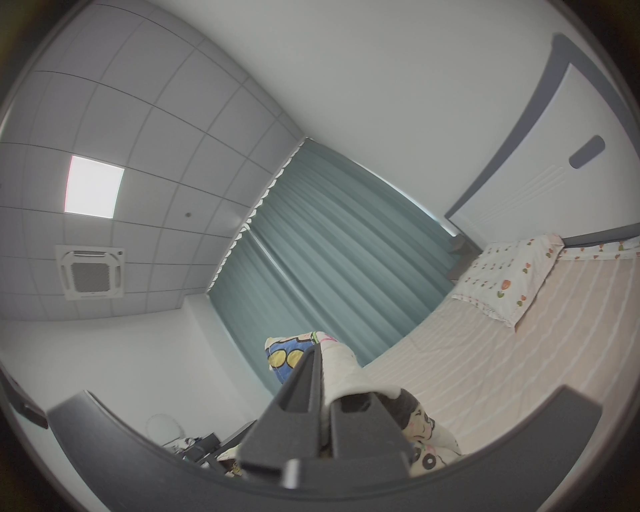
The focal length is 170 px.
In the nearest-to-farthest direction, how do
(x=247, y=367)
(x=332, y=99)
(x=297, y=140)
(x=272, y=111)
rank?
(x=332, y=99) < (x=272, y=111) < (x=297, y=140) < (x=247, y=367)

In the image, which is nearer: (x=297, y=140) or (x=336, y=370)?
(x=336, y=370)

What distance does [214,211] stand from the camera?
2.05m

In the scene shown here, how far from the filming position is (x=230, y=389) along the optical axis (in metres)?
2.06

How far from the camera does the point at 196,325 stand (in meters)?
2.42

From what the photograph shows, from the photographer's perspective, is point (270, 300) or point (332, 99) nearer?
point (332, 99)

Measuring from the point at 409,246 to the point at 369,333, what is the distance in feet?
3.27

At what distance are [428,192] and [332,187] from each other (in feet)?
3.69

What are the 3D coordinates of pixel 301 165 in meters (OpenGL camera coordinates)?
(-0.253, 1.257, -2.191)

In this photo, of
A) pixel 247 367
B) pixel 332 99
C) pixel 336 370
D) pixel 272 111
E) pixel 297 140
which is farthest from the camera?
pixel 247 367

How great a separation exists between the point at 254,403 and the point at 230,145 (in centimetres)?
345.5

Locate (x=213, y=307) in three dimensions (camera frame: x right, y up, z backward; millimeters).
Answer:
(-2039, -963, -2909)

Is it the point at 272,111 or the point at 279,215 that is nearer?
the point at 272,111

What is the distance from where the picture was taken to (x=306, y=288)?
2057mm

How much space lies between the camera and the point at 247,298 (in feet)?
8.17

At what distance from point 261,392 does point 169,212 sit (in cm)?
285.7

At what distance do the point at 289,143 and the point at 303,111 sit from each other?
2.513 feet

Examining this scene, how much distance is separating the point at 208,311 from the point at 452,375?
11.419 feet

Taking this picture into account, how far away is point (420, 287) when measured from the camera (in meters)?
1.53

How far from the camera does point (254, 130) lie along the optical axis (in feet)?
5.39

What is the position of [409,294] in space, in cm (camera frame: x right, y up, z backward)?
(89.0, -37.6, -156.6)

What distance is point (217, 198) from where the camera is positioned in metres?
1.95

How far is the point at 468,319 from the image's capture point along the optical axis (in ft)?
2.25
